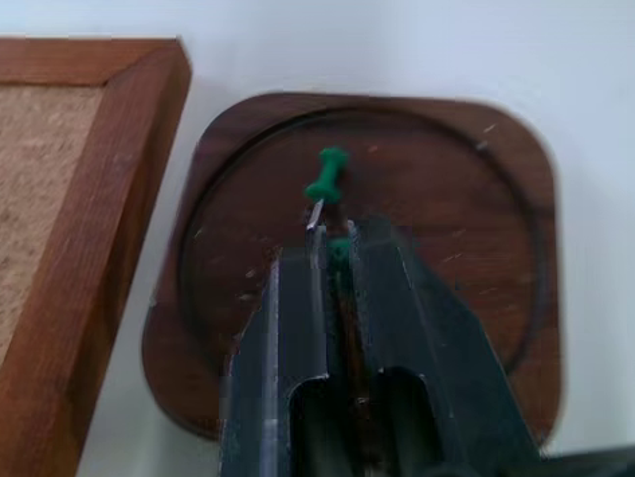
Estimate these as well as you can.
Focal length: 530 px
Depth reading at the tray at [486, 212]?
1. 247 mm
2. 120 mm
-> 2.
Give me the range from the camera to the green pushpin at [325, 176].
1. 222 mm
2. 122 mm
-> 2.
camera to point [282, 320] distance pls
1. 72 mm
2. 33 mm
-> 1.
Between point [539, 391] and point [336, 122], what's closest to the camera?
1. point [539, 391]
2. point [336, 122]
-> 1.
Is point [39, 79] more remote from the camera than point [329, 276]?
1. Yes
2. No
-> 1.
